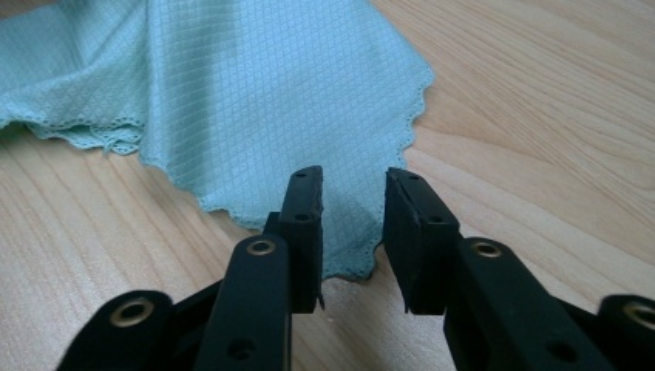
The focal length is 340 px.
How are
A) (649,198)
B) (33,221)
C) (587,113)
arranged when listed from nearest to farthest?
(33,221)
(649,198)
(587,113)

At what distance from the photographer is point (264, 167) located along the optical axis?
0.104 meters

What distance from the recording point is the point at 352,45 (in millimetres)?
139

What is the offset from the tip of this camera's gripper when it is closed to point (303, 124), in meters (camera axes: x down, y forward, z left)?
(-0.027, 0.003, 0.017)

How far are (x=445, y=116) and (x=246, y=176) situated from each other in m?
0.087

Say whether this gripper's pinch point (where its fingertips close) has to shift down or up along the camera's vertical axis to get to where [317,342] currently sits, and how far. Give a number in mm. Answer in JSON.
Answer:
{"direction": "down", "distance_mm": 38}

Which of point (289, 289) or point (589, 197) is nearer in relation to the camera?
point (289, 289)

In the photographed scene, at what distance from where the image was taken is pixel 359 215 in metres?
0.101

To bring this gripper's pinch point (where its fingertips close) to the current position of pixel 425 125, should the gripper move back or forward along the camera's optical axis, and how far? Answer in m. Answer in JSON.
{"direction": "forward", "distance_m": 0.021}

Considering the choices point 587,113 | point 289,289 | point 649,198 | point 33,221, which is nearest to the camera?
point 289,289

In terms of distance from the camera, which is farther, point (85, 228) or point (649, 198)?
point (649, 198)

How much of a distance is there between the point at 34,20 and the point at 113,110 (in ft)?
0.198

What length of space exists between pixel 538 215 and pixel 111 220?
146 millimetres

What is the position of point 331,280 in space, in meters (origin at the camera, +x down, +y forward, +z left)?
(0.029, 0.103, -0.001)

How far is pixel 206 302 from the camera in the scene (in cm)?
6.4

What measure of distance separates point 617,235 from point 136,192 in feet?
0.551

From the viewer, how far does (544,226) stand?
118 mm

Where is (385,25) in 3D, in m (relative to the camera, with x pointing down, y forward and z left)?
(-0.072, 0.151, -0.026)

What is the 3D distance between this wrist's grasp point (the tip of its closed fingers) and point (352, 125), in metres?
0.028

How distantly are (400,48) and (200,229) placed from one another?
11.0 cm

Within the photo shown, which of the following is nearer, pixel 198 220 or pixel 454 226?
pixel 454 226

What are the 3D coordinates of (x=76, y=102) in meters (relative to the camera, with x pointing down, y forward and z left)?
(-0.030, 0.122, 0.092)

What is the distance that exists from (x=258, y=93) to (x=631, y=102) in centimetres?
16.6

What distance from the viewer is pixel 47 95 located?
12.0cm

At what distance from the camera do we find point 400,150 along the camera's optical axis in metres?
0.117

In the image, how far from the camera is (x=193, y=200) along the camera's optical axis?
11.3 centimetres

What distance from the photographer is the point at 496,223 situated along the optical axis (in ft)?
0.384
